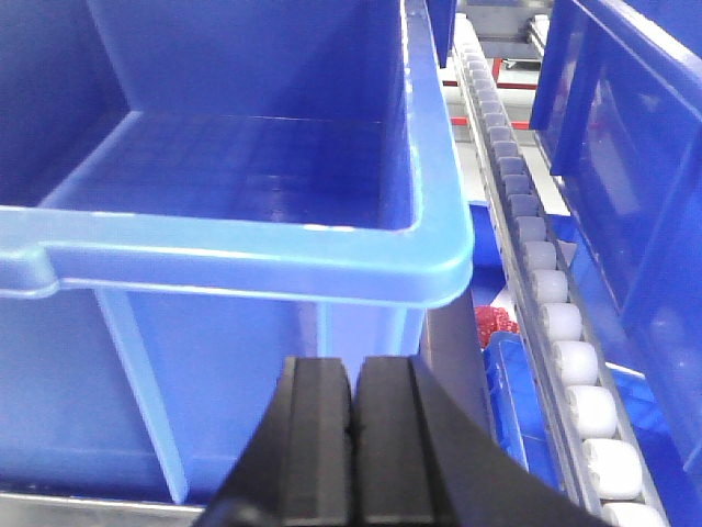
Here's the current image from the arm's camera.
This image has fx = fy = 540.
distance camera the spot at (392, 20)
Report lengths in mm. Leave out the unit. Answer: 546
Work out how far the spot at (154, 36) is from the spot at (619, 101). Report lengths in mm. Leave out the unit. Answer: 451
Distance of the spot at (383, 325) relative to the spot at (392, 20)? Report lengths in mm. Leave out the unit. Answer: 448
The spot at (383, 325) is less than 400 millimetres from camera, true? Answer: Yes
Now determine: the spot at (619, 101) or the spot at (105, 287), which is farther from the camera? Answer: spot at (619, 101)
